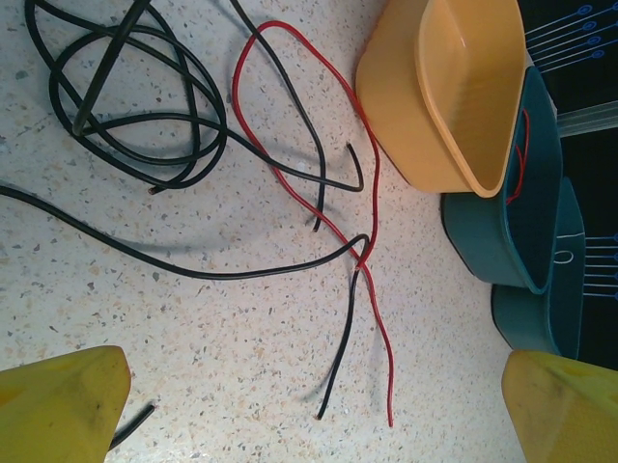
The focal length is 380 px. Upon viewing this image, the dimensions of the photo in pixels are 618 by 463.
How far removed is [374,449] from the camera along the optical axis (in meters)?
0.287

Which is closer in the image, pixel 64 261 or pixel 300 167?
pixel 64 261

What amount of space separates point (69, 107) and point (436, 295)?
13.07 inches

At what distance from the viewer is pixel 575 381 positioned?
0.072m

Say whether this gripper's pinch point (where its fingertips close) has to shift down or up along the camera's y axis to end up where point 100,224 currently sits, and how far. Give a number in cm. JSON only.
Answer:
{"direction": "up", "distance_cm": 3.7}

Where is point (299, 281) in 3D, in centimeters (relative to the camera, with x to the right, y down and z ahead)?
(-0.6, 3.2, 24.1)

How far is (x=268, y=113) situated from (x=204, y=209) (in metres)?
0.076

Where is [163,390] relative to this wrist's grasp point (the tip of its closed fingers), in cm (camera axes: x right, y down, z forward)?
(-7.0, 4.1, 8.3)

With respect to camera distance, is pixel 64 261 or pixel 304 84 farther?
pixel 304 84

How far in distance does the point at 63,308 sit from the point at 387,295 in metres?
0.230

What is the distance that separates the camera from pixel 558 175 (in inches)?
18.99

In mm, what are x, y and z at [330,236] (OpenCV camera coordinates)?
(15, 4, 264)

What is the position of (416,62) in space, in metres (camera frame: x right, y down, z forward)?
(0.067, -0.106, 0.234)

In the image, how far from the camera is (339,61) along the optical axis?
28.1 cm

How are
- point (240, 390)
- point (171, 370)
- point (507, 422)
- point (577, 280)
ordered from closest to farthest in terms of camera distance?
1. point (171, 370)
2. point (240, 390)
3. point (507, 422)
4. point (577, 280)

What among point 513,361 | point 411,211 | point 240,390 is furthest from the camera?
point 411,211

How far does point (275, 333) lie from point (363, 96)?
0.591ft

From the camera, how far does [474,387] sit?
16.52 inches

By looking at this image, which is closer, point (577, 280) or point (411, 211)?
point (411, 211)

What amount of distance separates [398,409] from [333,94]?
25.9 centimetres

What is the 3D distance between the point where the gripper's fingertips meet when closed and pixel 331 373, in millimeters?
177

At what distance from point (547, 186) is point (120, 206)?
0.507 metres

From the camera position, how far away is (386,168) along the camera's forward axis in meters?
0.318

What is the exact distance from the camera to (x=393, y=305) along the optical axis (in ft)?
1.032

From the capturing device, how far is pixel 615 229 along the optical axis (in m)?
0.703

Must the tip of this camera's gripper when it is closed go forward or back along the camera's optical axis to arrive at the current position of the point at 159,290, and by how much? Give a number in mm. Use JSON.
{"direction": "forward", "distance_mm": 85}

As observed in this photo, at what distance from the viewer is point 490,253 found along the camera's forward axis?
36.1cm
